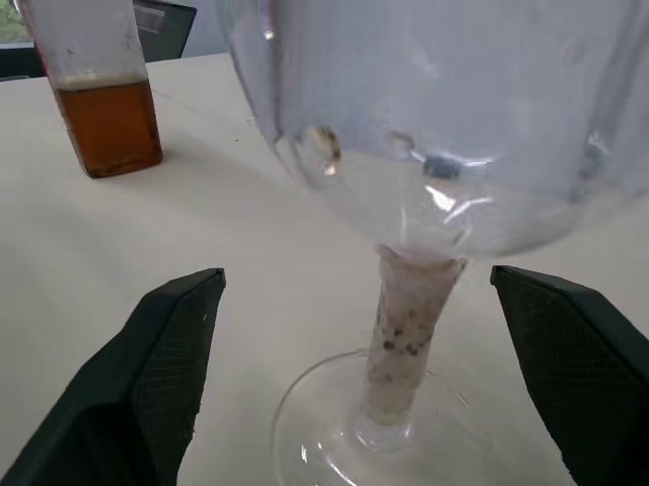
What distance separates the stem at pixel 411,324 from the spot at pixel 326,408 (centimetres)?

6.7 cm

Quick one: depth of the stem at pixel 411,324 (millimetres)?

94 mm

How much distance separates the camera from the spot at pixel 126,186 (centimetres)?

29.6 cm

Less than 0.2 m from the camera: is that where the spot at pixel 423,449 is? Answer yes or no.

Yes

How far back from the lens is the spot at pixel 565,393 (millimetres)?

72 mm

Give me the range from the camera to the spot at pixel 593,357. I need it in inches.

2.6 in

